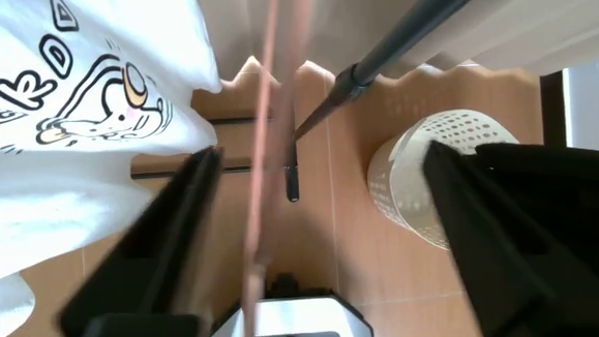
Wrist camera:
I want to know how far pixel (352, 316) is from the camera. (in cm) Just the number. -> 94.2
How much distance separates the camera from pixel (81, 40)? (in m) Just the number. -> 0.301
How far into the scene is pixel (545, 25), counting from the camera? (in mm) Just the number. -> 822
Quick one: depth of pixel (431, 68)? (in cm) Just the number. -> 124.7
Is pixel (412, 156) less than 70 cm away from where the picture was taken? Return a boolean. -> false
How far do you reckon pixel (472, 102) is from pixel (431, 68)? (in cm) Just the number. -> 19.9
